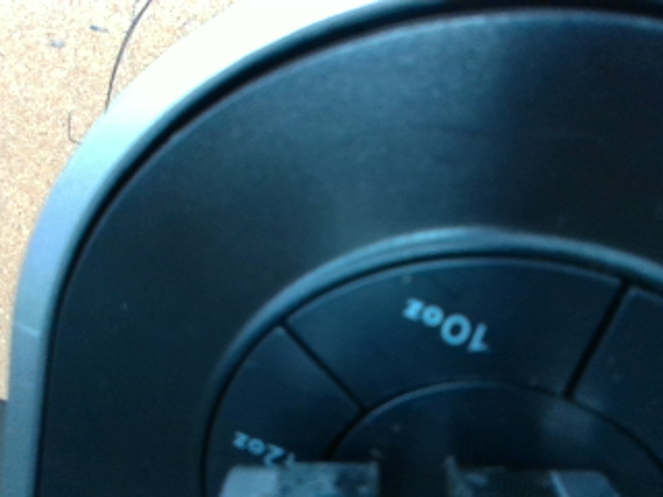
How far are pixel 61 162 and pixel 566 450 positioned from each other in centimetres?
42.2

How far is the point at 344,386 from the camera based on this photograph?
67 mm

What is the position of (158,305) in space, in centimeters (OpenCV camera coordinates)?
(-2.0, 0.6, 6.9)

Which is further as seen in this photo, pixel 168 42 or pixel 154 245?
pixel 168 42

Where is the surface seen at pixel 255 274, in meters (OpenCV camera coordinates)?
(-0.009, 0.003, 0.065)

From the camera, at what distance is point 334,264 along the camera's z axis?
6.3cm

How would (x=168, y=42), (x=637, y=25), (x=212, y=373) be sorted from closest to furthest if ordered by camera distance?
1. (x=637, y=25)
2. (x=212, y=373)
3. (x=168, y=42)

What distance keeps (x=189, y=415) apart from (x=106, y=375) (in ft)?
0.04

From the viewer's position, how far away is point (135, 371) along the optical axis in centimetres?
7.3

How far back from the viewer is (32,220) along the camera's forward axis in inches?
17.48

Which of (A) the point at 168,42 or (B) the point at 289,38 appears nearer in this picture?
(B) the point at 289,38

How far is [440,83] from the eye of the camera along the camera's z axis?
5.5cm

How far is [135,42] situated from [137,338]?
353 millimetres

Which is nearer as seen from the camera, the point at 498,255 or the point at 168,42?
the point at 498,255

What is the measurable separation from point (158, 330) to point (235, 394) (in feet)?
0.04

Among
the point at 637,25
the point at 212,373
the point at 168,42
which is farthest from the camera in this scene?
the point at 168,42

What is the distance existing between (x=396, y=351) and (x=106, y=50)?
38.0cm

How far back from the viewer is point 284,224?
0.205 ft

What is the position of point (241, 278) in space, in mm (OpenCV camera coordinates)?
(-10, 3, 66)

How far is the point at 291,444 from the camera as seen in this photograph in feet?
0.23

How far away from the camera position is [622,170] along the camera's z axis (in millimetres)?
54

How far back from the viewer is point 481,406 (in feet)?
0.21

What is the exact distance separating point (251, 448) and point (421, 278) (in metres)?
0.03
